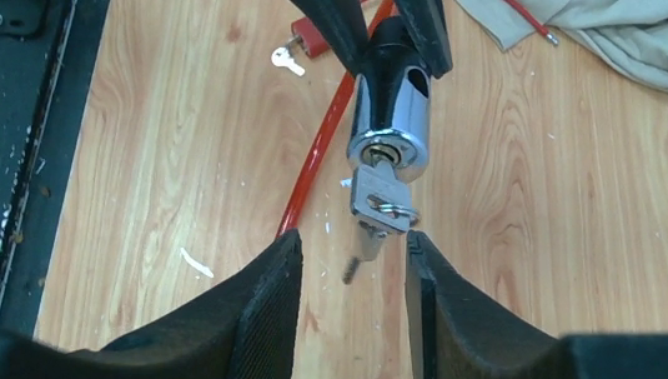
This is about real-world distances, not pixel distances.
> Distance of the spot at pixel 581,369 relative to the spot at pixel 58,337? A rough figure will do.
Around 451 millimeters.
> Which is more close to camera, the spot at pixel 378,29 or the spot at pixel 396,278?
Looks like the spot at pixel 378,29.
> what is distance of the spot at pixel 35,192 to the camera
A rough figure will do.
About 456 millimeters.
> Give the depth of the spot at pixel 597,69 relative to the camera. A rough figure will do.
498 millimeters.
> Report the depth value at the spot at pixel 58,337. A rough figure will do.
I'd say 416 millimeters.
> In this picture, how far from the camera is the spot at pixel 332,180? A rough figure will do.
Roughly 458 millimeters.
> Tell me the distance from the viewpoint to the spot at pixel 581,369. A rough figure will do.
Estimated at 34 millimeters.
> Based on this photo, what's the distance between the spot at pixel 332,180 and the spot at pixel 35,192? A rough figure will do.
242 millimeters or so.
